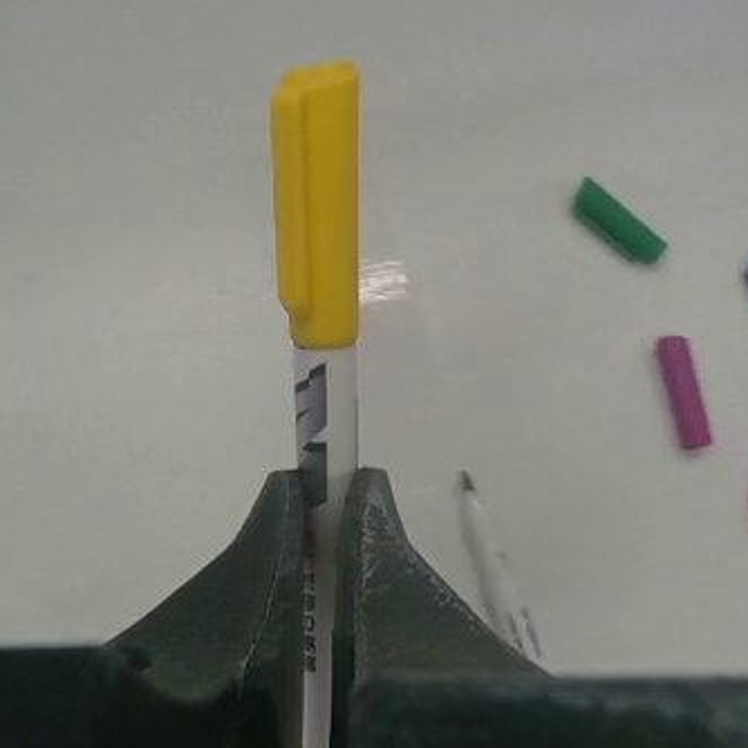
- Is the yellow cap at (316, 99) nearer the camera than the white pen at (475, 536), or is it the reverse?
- the yellow cap
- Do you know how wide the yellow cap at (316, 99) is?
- ~12 millimetres
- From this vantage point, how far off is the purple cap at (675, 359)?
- ~321 millimetres
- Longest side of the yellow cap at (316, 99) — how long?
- ~40 millimetres
